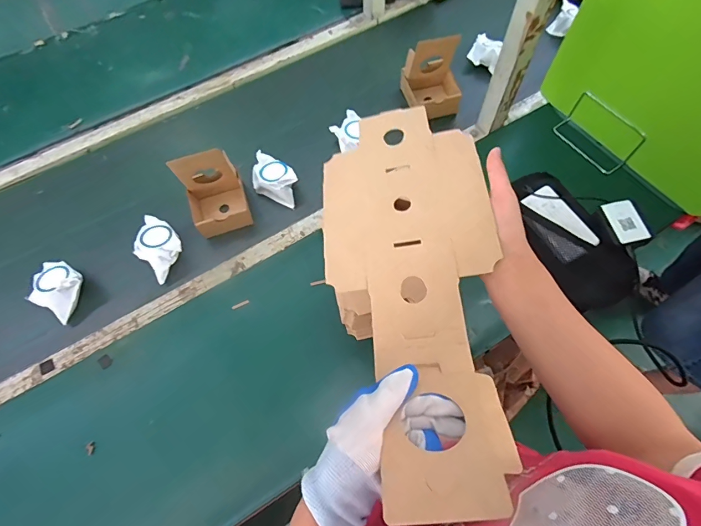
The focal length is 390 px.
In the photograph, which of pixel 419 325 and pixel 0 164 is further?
pixel 0 164

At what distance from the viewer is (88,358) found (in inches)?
25.87

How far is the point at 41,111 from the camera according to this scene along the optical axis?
0.912 m

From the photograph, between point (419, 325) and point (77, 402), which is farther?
point (77, 402)

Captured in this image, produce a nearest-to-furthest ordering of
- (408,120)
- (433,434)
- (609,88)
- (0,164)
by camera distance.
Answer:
(433,434) < (408,120) < (609,88) < (0,164)

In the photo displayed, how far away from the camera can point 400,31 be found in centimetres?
106.2

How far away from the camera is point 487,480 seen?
276mm

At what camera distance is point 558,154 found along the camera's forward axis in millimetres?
797

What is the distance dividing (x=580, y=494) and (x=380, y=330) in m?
0.202

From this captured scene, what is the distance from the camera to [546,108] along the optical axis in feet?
2.771

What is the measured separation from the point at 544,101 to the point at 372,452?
845 millimetres

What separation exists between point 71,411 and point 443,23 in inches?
48.14

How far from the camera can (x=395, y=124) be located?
0.510 metres

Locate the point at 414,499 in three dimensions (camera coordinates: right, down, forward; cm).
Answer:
(4.6, 16.9, 27.2)

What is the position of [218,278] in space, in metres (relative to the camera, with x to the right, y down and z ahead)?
(-0.237, 0.028, 0.700)

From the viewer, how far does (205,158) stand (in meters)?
0.687

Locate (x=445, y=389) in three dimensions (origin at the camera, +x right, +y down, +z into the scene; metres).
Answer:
(0.085, 0.112, 0.339)

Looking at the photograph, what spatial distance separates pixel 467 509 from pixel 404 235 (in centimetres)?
26.2

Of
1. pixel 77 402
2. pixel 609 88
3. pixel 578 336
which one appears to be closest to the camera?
pixel 578 336

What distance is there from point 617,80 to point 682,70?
0.095 metres

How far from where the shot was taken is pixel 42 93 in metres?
0.921

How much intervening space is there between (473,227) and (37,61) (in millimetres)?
1121

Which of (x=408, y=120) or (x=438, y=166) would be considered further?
(x=408, y=120)
